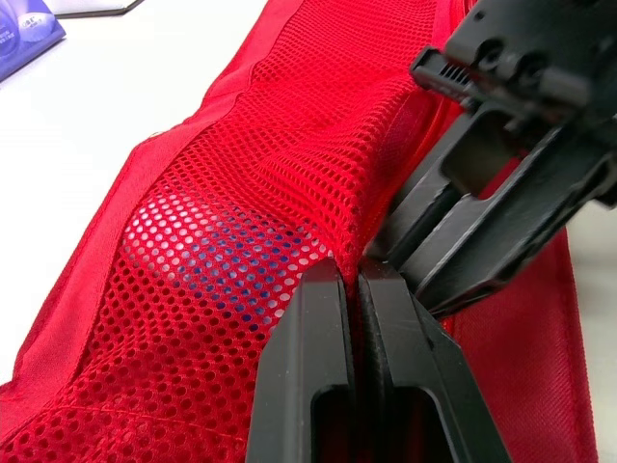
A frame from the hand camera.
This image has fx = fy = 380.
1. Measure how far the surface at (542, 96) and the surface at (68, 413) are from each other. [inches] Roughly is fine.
6 in
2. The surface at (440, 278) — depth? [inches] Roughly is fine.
4 in
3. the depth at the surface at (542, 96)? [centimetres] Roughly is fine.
9 cm
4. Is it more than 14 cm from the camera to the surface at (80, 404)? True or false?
false
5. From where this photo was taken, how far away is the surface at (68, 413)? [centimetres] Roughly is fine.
10 cm
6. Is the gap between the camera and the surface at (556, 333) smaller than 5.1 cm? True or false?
false
